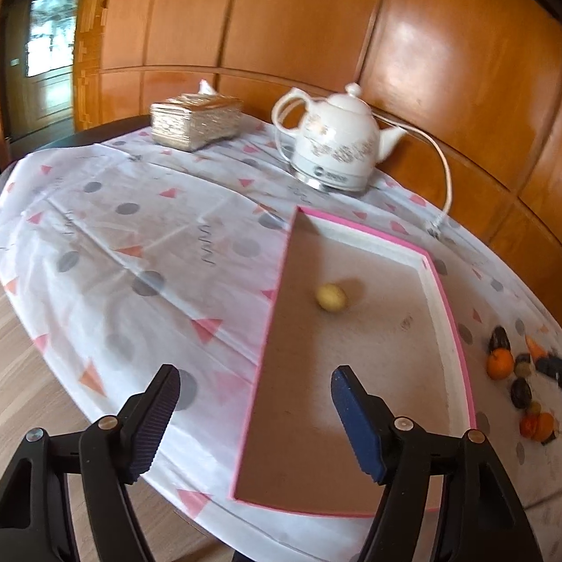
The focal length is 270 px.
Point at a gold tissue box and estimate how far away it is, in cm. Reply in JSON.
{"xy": [187, 122], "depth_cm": 40.7}
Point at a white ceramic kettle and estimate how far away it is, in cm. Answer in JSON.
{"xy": [338, 140], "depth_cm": 35.2}
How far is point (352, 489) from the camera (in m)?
0.138
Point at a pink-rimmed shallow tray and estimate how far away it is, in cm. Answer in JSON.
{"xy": [394, 334], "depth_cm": 23.3}
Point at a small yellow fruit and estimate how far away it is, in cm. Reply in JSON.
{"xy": [331, 297], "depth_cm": 22.5}
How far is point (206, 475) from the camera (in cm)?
15.0
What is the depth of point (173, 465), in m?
0.155
